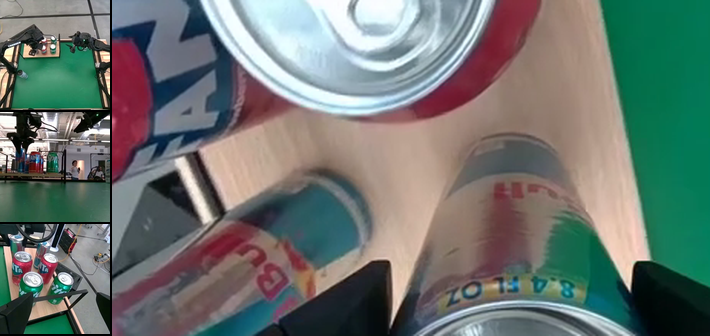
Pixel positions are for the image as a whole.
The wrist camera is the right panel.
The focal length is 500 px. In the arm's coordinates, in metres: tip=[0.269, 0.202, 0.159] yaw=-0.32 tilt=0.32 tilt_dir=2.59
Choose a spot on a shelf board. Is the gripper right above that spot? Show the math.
Shelf board: pixel (577, 71)
Spot straight below the gripper: (513, 285)
Gap right in the image ≈ -0.002 m
Gap up in the image ≈ 0.042 m
Image right, in the arm's axes = (cos(yaw), sin(yaw)) = (cos(-0.32), sin(-0.32)) = (0.949, -0.315)
Image up, in the arm's axes = (-sin(yaw), cos(yaw)) = (0.315, 0.949)
Move = gap right × image right + gap up × image up = -0.002 × (0.949, -0.315) + 0.042 × (0.315, 0.949) = (0.011, 0.040) m
New position = tip + move = (0.269, 0.202) + (0.011, 0.040) = (0.280, 0.242) m
Length of the move = √(0.011² + 0.040²) = 0.041 m
Lined up (within 0.02 m)? 0.041 ≥ 0.02, so no
